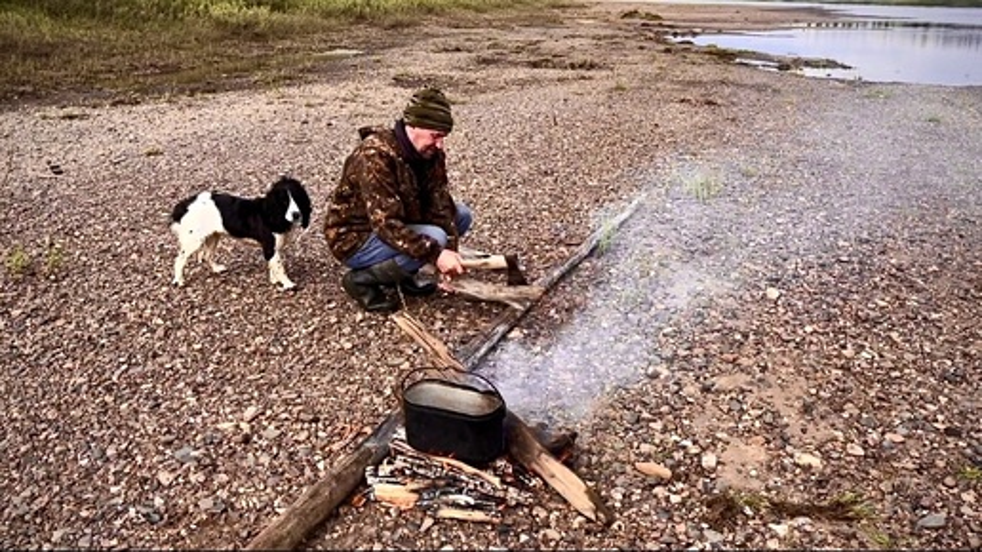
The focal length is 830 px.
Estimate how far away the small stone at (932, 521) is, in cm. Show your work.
Edges: (918, 522), (947, 520)
Physical size ≈ 12.9 cm
Size in pixels = √((947 − 918)² + (522 − 520)²) = 29 px
Depth = focal length × physical size ÷ size in pixels = 830 × 12.9 ÷ 29 = 369.2 cm
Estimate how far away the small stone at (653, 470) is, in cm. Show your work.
Edges: (633, 464), (672, 474)
Physical size ≈ 19.0 cm
Size in pixels = √((672 − 633)² + (474 − 464)²) = 40 px
Depth = focal length × physical size ÷ size in pixels = 830 × 19.0 ÷ 40 = 394.2 cm
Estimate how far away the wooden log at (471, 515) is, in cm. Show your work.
Edges: (436, 511), (499, 519)
Physical size ≈ 27.5 cm
Size in pixels = √((499 − 436)² + (519 − 511)²) = 64 px
Depth = focal length × physical size ÷ size in pixels = 830 × 27.5 ÷ 64 = 356.6 cm
